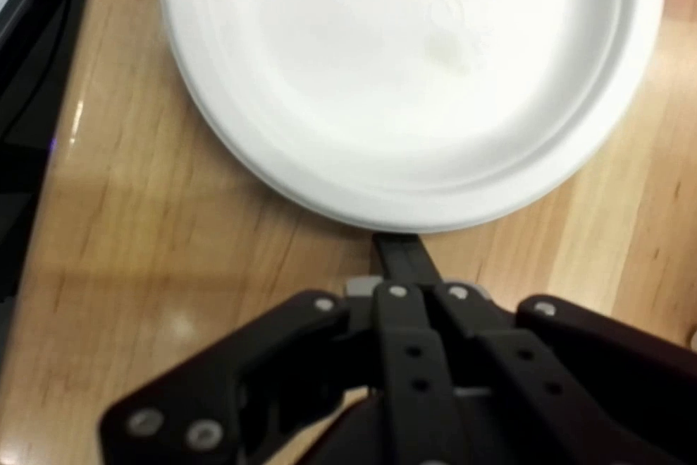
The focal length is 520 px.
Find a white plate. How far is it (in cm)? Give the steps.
Pixel: (418, 84)
Edges: (190, 95), (633, 95)
Size in the image = 633 - 190 = 443 px
Actual size ≈ 13.8 cm
Distance = focal length · actual size / size in the image = 520 · 13.8 / 443 = 16.2 cm
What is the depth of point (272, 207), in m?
0.17
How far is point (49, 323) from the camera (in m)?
0.17
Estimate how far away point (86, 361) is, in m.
0.17
